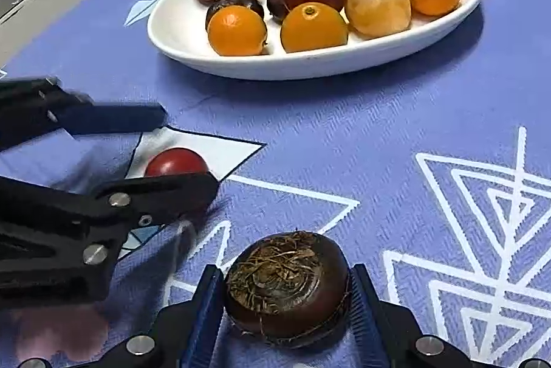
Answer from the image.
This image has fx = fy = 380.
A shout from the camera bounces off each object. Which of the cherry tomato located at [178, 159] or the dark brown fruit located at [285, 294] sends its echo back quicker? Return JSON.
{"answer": "the dark brown fruit"}
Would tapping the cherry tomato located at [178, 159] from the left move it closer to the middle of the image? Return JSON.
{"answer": "yes"}
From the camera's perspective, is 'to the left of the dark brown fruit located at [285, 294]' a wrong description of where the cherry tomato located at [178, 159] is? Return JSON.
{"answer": "no"}
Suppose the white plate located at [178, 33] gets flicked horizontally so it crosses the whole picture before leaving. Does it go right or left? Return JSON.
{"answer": "right"}
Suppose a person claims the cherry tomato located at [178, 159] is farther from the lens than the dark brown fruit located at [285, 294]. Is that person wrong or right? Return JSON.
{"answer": "right"}
